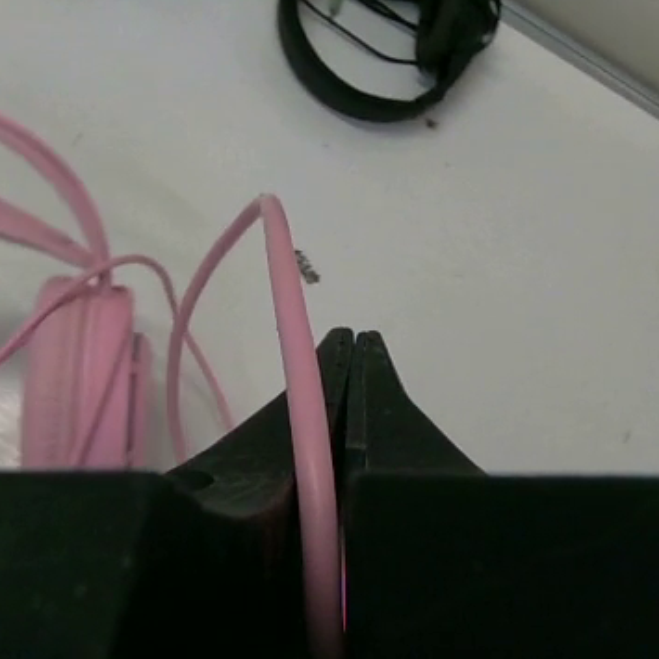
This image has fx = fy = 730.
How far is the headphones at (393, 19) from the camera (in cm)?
56.5
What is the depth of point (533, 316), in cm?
54.1
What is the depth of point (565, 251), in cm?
57.3
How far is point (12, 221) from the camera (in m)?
0.300
